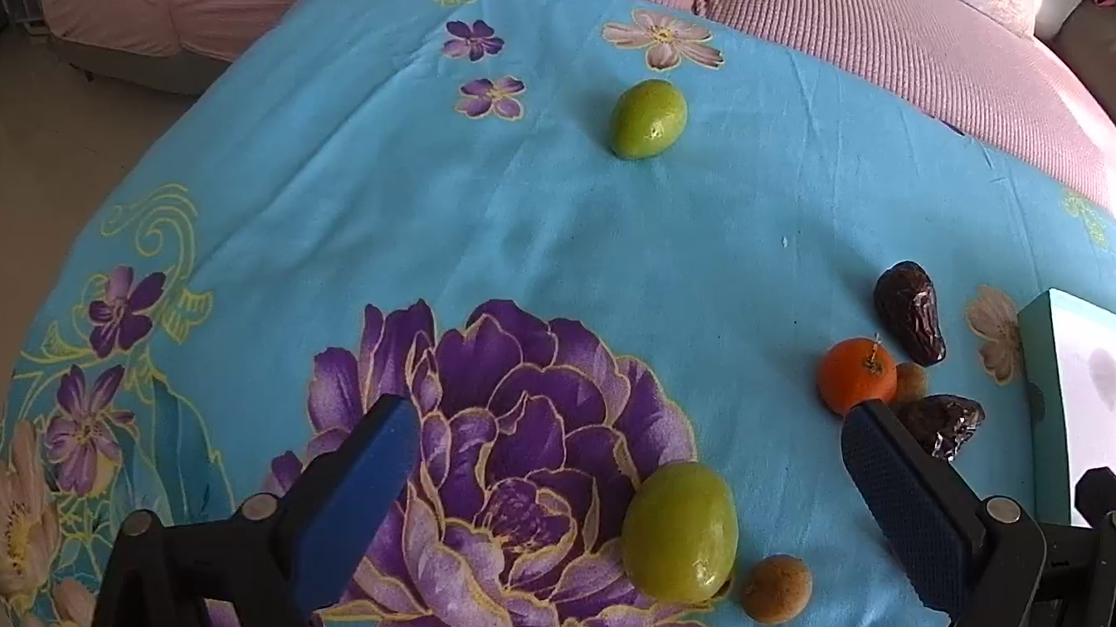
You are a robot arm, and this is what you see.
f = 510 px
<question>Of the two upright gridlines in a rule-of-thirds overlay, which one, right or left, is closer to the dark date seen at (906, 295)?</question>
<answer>right</answer>
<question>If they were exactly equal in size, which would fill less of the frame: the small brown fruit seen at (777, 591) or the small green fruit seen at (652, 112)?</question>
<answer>the small green fruit</answer>
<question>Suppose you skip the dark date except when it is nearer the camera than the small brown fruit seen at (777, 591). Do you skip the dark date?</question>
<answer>yes</answer>
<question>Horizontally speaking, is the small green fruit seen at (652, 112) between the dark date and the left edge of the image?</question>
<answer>yes</answer>
